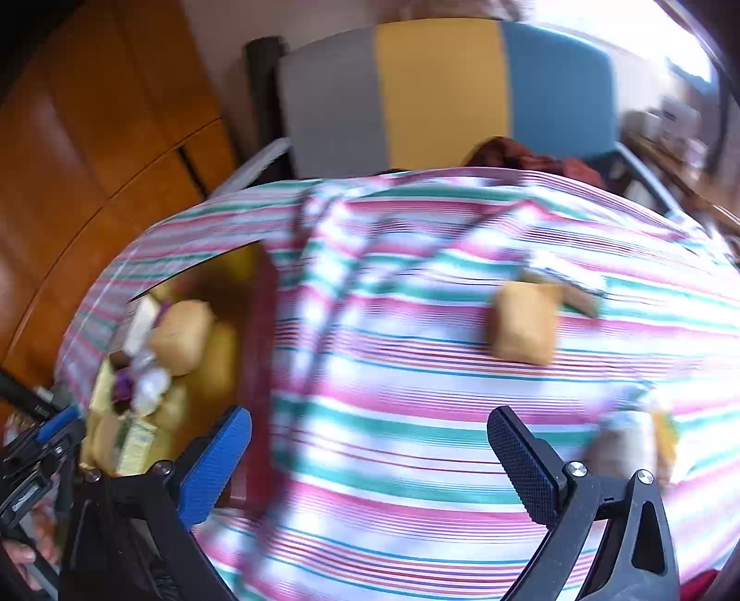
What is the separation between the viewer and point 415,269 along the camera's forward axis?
0.287 metres

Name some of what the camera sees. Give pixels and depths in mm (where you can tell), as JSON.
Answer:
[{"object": "tin", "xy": [227, 352], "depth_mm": 286}, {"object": "blurred greyish packet", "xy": [634, 444]}]

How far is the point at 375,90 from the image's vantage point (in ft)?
2.139

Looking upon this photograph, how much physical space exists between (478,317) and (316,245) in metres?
0.198

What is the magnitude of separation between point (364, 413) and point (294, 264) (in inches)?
8.41

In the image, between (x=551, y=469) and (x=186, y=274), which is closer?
(x=551, y=469)

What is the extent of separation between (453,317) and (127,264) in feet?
2.651

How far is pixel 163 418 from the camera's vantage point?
0.250 meters

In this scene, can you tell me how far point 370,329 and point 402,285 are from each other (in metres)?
0.057

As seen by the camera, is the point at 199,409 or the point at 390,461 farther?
the point at 199,409

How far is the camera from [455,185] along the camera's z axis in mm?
332

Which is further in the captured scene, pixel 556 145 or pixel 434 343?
pixel 556 145

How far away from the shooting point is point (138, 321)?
29.8cm

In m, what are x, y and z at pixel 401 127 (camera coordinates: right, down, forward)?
(0.100, -0.603, 0.724)

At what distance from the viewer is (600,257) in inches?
10.48

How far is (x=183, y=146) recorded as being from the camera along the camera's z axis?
0.852 m

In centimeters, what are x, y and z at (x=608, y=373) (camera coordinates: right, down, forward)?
(22.4, 4.7, 19.1)

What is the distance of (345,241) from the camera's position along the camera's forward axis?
0.351 metres
